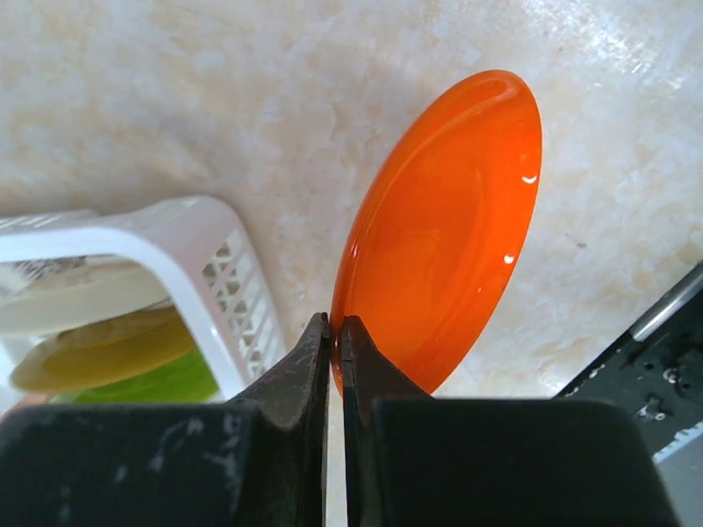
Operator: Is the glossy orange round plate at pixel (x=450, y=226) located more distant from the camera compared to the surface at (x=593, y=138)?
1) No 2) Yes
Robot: 1) No
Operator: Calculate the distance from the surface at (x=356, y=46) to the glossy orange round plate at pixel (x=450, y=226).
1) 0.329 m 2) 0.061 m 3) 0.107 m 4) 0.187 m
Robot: 4) 0.187 m
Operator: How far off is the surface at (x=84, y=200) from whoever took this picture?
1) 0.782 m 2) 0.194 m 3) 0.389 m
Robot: 3) 0.389 m
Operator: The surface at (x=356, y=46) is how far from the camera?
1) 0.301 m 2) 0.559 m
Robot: 1) 0.301 m
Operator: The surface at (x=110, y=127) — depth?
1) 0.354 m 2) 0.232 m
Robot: 1) 0.354 m
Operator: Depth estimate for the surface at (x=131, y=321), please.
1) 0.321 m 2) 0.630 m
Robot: 1) 0.321 m
